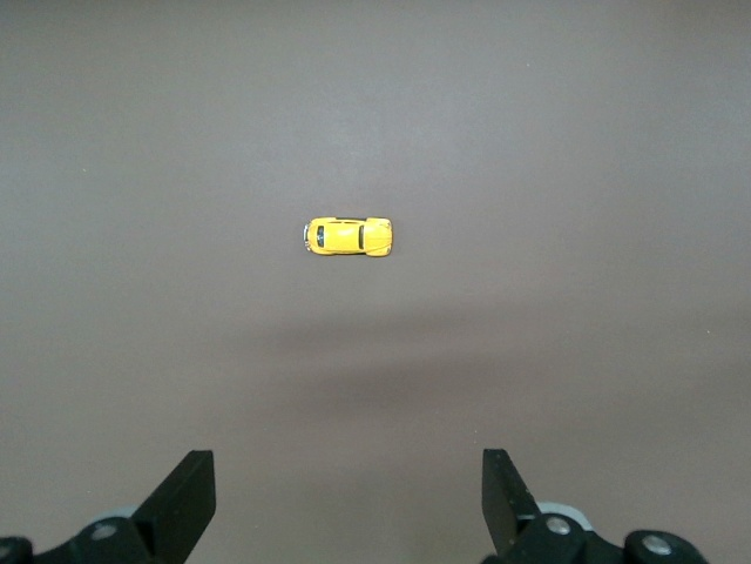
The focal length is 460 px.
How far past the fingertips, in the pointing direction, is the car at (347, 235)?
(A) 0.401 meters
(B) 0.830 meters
A

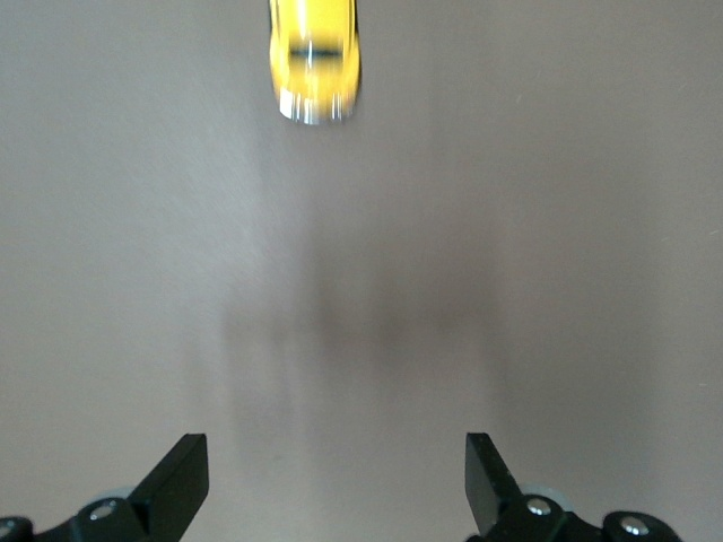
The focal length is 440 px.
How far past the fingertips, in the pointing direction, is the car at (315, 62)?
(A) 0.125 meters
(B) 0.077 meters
B

